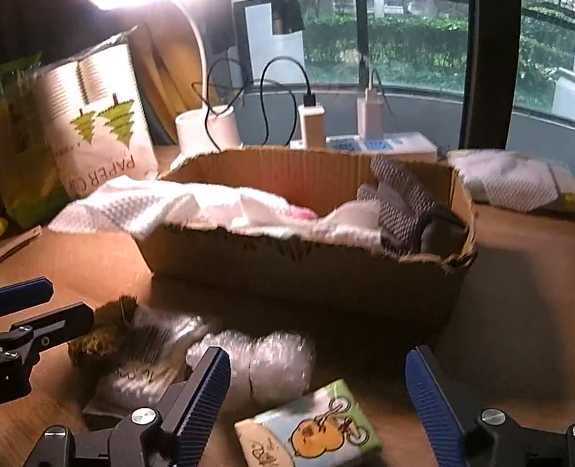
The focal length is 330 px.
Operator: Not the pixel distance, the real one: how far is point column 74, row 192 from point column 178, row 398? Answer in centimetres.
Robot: 43.2 cm
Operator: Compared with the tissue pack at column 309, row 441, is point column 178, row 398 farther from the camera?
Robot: No
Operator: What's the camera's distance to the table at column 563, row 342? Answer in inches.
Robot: 6.6 in
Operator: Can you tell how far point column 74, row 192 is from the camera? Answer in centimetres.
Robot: 39.7 cm
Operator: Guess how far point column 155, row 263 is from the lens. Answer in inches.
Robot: 10.8 in
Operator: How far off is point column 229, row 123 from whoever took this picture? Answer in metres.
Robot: 0.461 m
